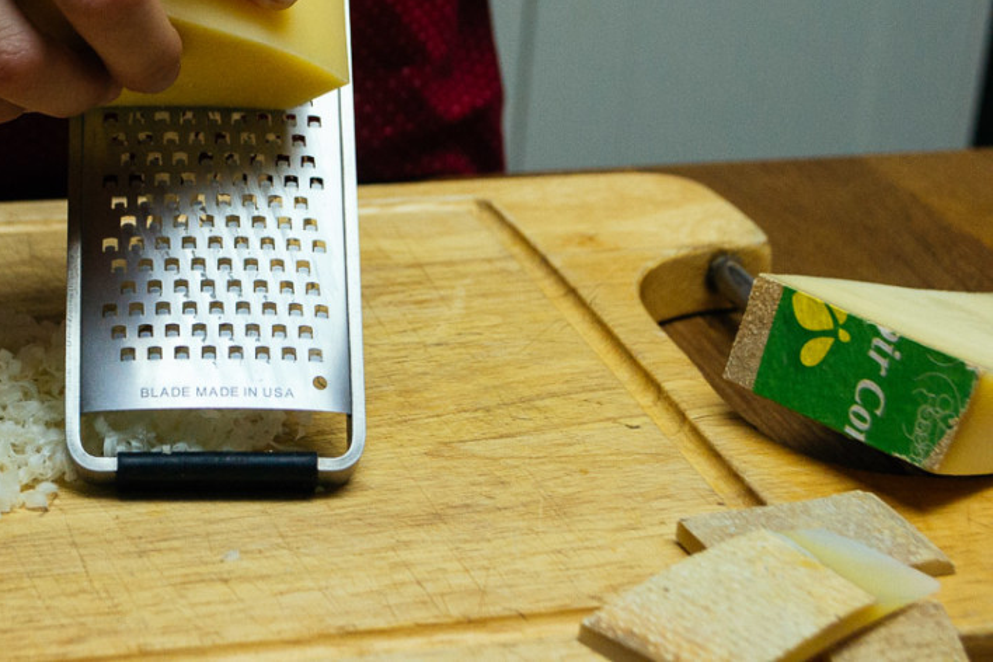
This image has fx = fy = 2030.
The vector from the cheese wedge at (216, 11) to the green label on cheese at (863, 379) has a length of 0.19m.
